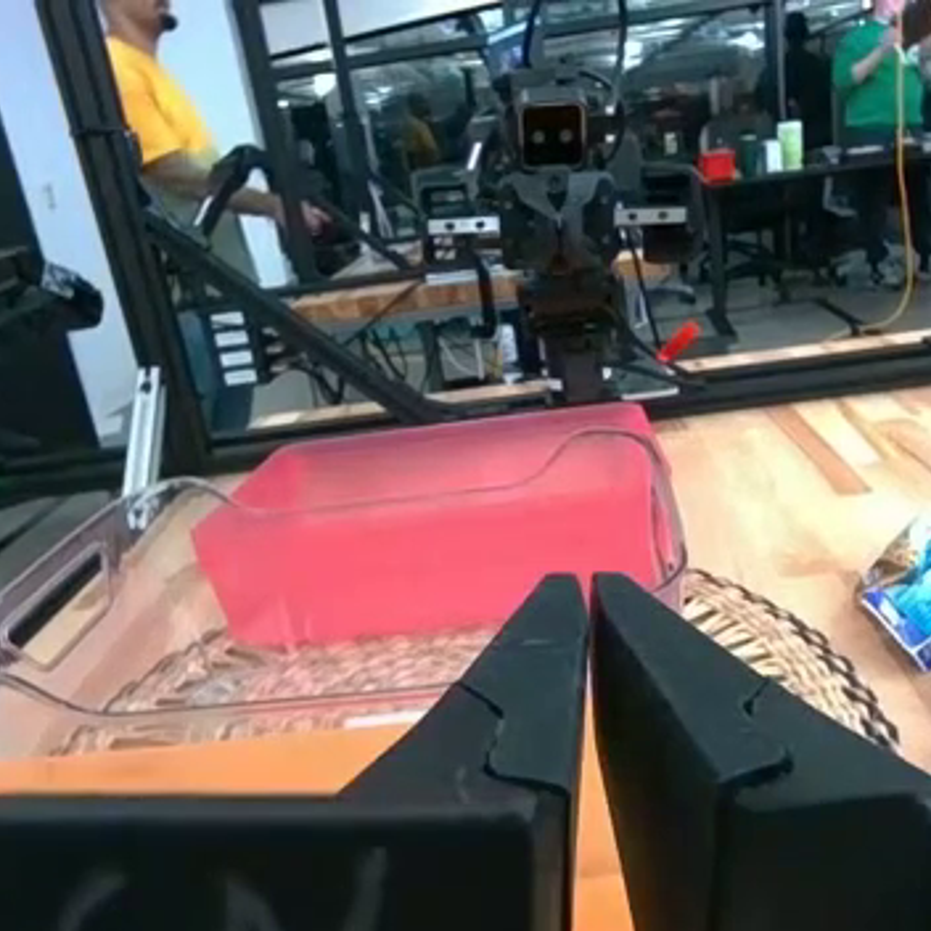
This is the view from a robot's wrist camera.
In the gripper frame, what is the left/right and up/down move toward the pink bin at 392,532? You'd move 7.3 cm left and 12.4 cm down.
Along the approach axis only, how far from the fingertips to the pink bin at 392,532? I'd say 29.2 cm.
